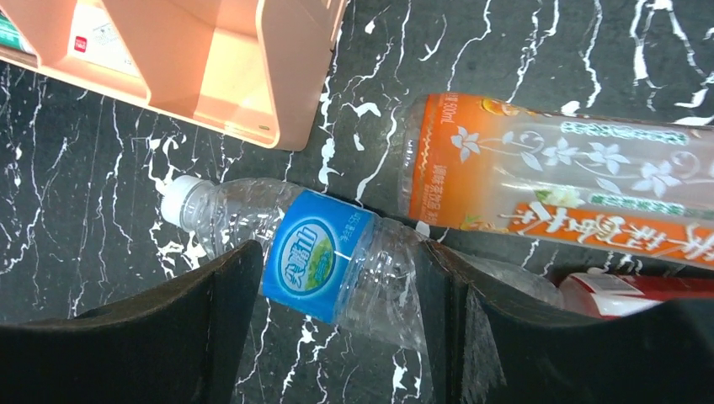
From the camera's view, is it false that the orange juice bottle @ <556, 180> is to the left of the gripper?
yes
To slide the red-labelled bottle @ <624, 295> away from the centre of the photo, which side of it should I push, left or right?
left
